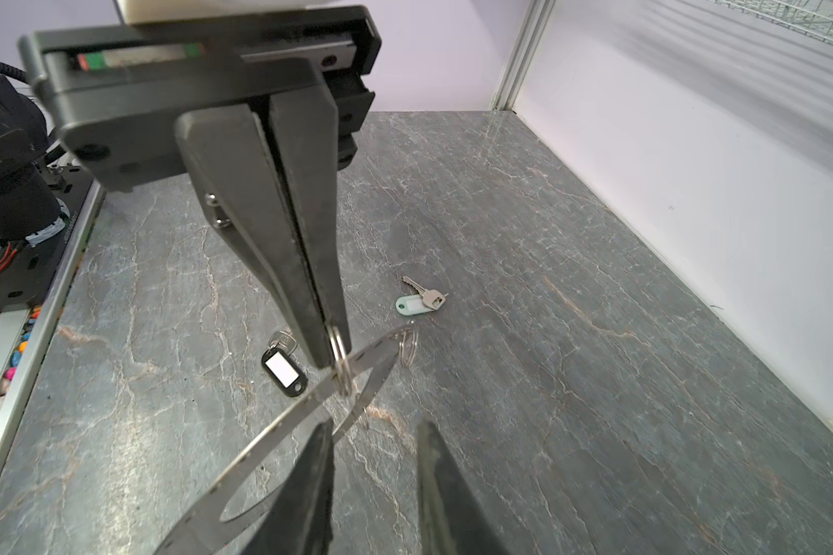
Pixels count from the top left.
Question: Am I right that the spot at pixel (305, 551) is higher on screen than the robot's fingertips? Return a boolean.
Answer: false

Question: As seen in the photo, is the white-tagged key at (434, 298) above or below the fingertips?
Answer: above

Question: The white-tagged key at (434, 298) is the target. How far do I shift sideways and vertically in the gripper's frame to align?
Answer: 2.8 inches to the right and 5.0 inches down

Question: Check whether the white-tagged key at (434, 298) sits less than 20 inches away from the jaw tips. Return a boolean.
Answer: true

